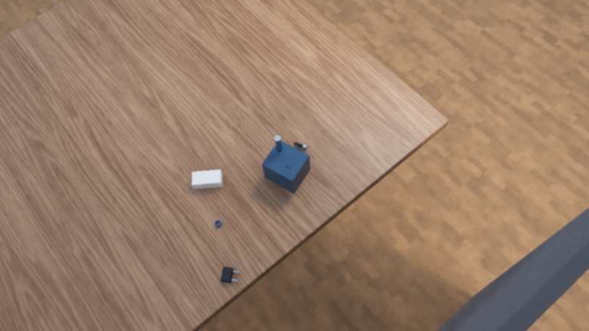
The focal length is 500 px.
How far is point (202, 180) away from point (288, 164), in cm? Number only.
22
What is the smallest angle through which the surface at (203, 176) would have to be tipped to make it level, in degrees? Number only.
0
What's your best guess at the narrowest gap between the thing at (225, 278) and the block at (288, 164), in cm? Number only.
23
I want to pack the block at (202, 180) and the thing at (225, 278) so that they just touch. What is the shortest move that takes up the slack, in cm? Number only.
20
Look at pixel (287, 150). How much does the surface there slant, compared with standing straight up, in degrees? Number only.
90
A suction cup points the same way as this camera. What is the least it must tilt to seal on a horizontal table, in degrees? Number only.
26
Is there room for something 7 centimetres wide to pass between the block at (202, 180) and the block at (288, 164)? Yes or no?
Yes
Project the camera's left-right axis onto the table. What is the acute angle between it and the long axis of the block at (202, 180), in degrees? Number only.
4
